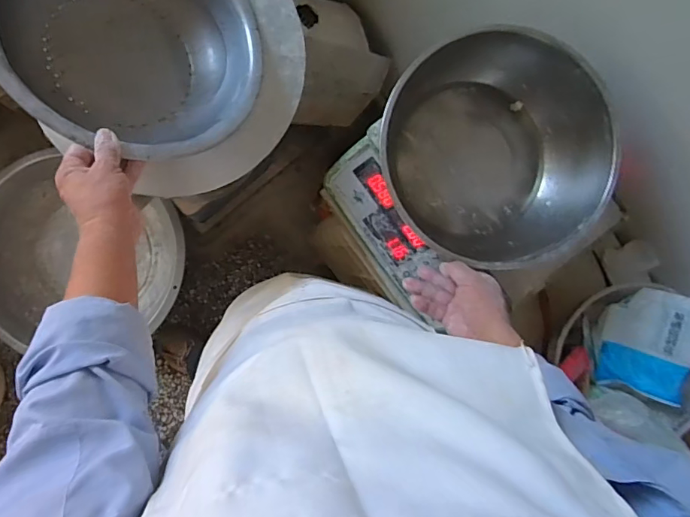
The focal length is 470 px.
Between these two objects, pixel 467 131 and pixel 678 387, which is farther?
pixel 678 387

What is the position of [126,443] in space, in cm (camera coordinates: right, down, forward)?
(-14.9, 12.5, 30.4)

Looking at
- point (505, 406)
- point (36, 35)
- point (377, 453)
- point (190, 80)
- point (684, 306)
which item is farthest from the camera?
point (684, 306)

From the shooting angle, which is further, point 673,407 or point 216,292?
point 216,292

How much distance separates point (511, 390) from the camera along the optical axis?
0.314 metres

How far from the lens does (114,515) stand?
24.8 cm

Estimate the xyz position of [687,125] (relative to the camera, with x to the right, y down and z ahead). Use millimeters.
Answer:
(437, -173, 683)

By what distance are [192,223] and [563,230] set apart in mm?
934

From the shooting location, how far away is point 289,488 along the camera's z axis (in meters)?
0.217

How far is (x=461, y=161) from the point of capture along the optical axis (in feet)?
2.308

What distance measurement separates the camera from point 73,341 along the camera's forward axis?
0.333 meters

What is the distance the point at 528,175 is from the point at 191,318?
0.959 meters

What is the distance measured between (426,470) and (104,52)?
58.2 cm

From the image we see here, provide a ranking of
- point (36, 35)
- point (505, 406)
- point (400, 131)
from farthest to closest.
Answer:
point (400, 131) → point (36, 35) → point (505, 406)

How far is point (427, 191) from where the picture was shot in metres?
0.688

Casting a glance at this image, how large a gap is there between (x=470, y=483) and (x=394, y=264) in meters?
0.535

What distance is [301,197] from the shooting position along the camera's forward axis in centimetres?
138.2

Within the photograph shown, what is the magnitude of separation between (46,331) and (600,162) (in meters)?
0.659

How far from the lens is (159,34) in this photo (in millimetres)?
587

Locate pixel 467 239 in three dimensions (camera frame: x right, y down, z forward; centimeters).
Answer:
(16.2, -2.7, 68.1)

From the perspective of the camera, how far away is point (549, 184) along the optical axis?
70.2 centimetres

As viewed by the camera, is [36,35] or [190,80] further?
[190,80]

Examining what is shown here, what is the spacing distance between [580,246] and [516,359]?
0.461 metres
